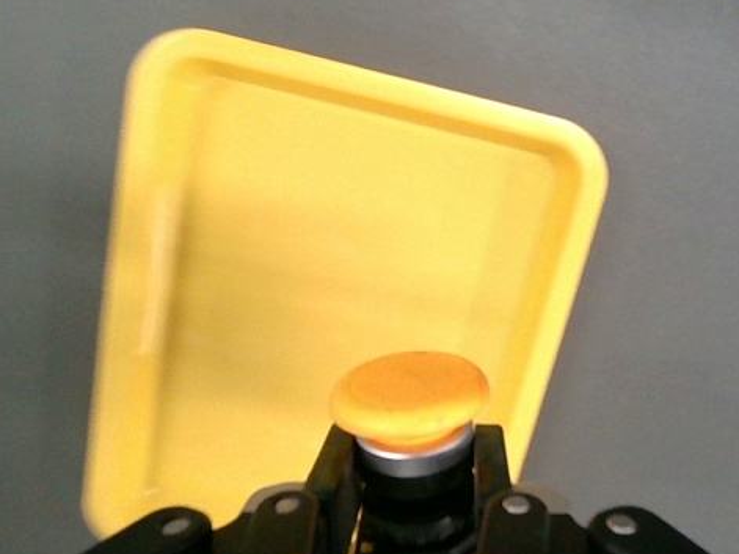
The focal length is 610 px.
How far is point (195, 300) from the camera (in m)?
0.381
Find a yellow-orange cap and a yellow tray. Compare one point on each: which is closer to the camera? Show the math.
Yellow-orange cap: pixel (402, 400), depth ≈ 14.3 cm
Yellow tray: pixel (322, 215), depth ≈ 37.1 cm
Comparison: 14.3 < 37.1
Answer: yellow-orange cap
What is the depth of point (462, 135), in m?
0.363
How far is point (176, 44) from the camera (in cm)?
31.4
